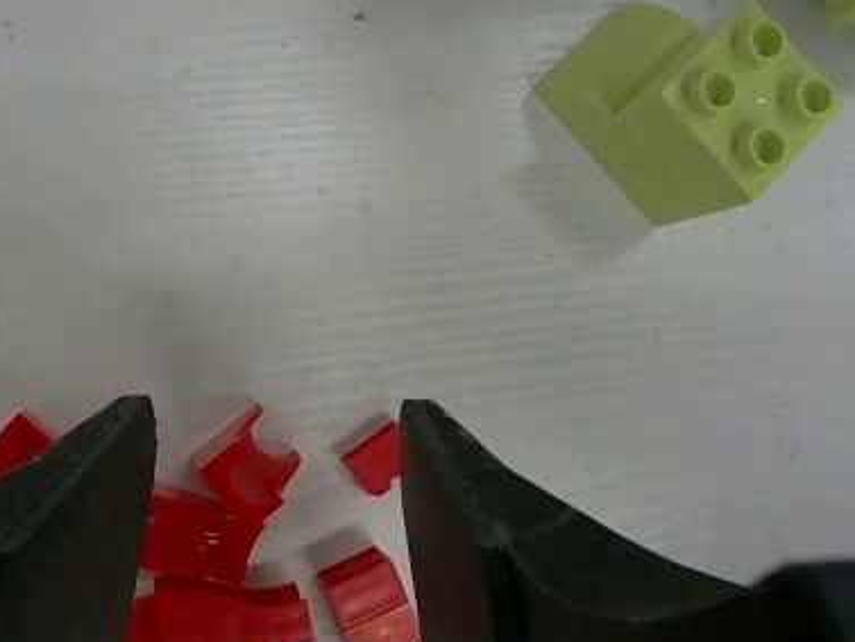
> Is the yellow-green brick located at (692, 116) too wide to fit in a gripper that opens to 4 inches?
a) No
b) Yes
a)
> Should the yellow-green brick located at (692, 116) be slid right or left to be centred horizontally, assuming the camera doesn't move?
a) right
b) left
b)
